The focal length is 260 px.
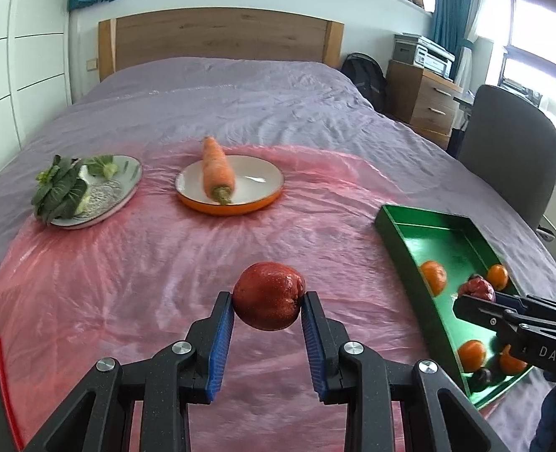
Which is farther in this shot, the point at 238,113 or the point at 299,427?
the point at 238,113

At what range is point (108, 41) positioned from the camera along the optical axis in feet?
3.240

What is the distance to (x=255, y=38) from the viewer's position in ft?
4.093

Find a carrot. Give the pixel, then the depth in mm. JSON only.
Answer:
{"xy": [217, 170], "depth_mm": 350}

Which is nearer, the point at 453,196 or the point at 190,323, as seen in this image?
the point at 190,323

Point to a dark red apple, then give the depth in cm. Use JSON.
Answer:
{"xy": [268, 301], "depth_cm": 10.5}

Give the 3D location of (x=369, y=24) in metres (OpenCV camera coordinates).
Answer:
(0.664, -1.427, 1.316)

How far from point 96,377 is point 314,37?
1794 mm

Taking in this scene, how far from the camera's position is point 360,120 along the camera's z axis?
873mm

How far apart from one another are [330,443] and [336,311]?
0.127 metres

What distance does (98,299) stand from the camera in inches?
8.15

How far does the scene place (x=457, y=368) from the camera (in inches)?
6.73

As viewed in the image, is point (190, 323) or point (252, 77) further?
point (252, 77)

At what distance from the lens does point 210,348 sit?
0.252 feet

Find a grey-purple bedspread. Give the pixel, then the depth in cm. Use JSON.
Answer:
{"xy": [222, 89], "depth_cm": 90.7}

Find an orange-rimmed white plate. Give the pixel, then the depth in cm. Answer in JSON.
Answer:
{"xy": [259, 185], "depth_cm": 40.2}

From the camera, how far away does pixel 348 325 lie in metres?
0.228

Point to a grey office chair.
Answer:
(514,148)

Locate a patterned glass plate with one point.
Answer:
(118,189)

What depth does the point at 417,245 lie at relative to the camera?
346 millimetres

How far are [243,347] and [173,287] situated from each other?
0.316ft

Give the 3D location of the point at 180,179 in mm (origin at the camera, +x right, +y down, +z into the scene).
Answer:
(-156, -76, 387)

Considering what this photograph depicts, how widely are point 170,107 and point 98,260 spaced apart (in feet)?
2.098
